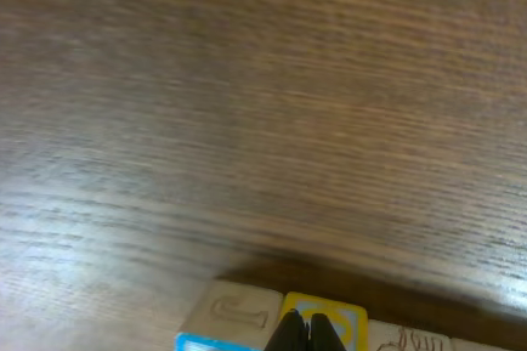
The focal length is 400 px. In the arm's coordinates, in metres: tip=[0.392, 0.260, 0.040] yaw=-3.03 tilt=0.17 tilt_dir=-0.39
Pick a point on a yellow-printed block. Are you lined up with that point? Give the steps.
Yellow-printed block: pixel (346, 315)
Where the gripper would land: (323, 243)
Error right in the picture ≈ 0.010 m
Error up in the picture ≈ -0.022 m
Picture right, in the arm's axes = (cos(yaw), sin(yaw)) = (cos(-3.03), sin(-3.03)) = (-0.994, -0.111)
Picture up, in the arm's axes = (-sin(yaw), cos(yaw)) = (0.111, -0.994)
Move = error right × picture right + error up × picture up = 0.010 × (-0.994, -0.111) + (-0.022) × (0.111, -0.994) = (-0.012, 0.021) m
Goal = tip + move = (0.392, 0.260) + (-0.012, 0.021) = (0.380, 0.281) m
Length of the move = √((-0.012)² + 0.021²) = 0.024 m
Lined up (within 0.02 m)? 0.024 ≥ 0.02, so no
